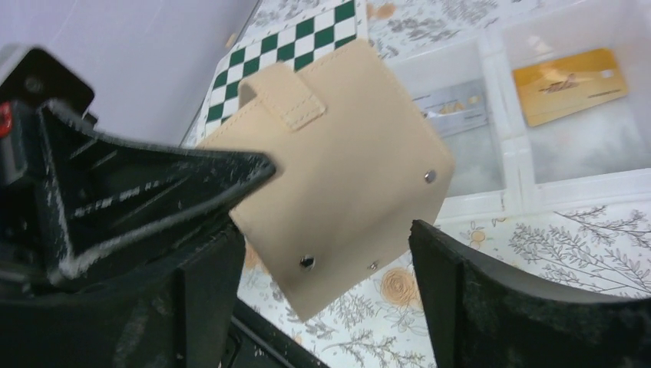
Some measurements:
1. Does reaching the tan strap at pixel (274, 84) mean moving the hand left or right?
Left
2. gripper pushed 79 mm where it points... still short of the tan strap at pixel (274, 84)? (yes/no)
No
